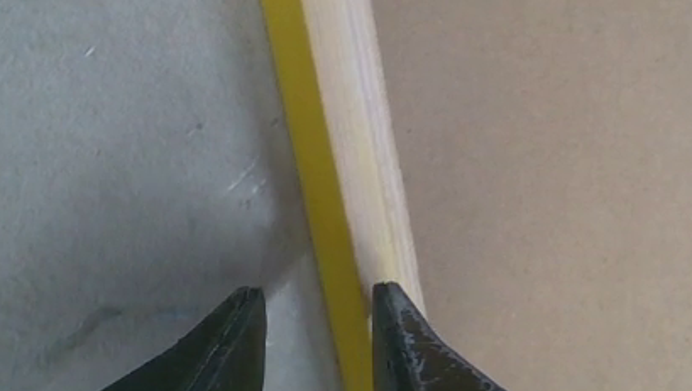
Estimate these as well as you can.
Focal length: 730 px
Input: Tell me the distance between the spot at (x=444, y=170) and the spot at (x=236, y=376).
A: 89 millimetres
B: 41 millimetres
C: 421 millimetres
D: 193 millimetres
Output: A
Input: Which is the more faraway one, the spot at (x=662, y=300) or the spot at (x=236, y=376)?
A: the spot at (x=662, y=300)
B: the spot at (x=236, y=376)
Output: A
Input: How far does the spot at (x=444, y=170) lie from the point of view of this shot?
A: 177 millimetres
B: 95 millimetres
Output: A
Input: How far apart are the spot at (x=638, y=305) and the spot at (x=217, y=347) in real space, point to point?
A: 157 millimetres
B: 320 millimetres
C: 654 millimetres
D: 1334 millimetres
Output: A
Input: Is distance camera to the spot at (x=241, y=217) smaller than 100 millimetres?
A: No
B: Yes
Output: A
Input: how far the spot at (x=241, y=217) from the spot at (x=268, y=131)
A: 20 millimetres
B: 9 millimetres
Output: A
Input: Would the spot at (x=217, y=347) be more than 180 millimetres from the camera in this shot?
A: No
B: Yes
Output: A
Input: camera to the spot at (x=638, y=305) distance pls
A: 438 millimetres
B: 219 millimetres
C: 1754 millimetres
D: 877 millimetres
Output: B
